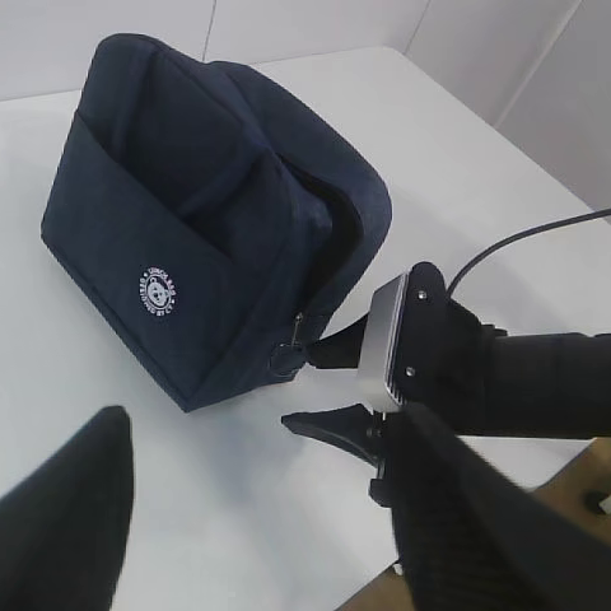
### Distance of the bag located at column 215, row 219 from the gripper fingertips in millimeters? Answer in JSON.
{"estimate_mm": 279}

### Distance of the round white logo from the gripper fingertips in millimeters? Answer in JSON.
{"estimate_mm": 315}

